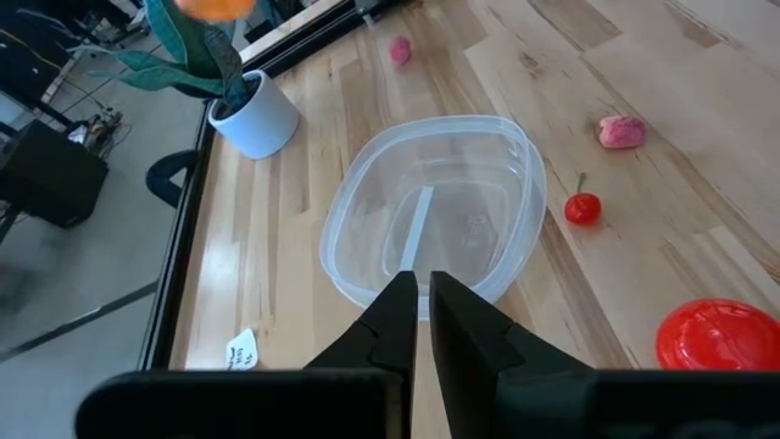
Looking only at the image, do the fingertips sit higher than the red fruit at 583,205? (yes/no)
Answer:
no
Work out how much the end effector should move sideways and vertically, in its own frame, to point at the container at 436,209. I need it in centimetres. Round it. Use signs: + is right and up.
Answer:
3, -5
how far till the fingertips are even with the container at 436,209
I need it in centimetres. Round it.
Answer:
23
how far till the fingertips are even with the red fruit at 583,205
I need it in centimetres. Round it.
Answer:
16
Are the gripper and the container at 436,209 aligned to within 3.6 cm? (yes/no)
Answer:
no
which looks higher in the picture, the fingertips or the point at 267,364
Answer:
the fingertips
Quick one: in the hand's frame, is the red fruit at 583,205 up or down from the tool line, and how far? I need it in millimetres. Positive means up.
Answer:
-26
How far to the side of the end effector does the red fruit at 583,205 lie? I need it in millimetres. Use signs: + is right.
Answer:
121
